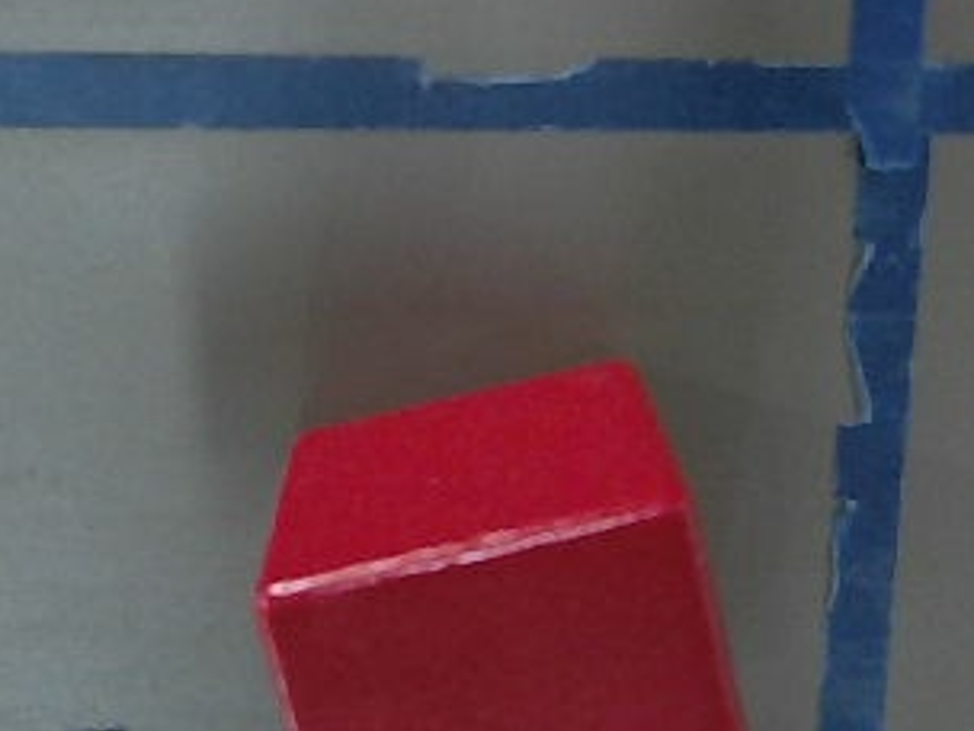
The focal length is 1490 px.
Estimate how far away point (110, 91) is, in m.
0.198
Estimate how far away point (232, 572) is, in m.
0.212
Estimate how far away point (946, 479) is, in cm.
21.1
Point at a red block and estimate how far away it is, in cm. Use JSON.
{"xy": [491, 620], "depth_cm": 15.9}
